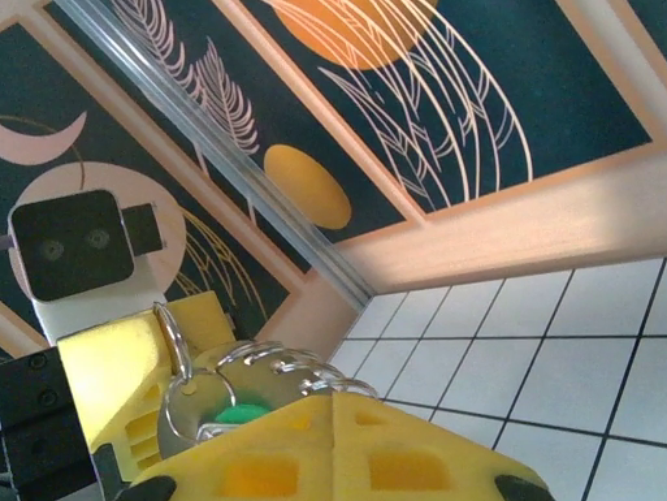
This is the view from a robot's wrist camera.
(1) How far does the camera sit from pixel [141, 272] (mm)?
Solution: 227 mm
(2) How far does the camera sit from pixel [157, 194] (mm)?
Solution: 822 mm
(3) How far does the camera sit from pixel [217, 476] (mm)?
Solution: 68 mm
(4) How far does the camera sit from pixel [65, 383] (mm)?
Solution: 192 mm
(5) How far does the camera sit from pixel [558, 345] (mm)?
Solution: 521 mm
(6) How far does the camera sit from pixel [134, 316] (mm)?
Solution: 142 mm
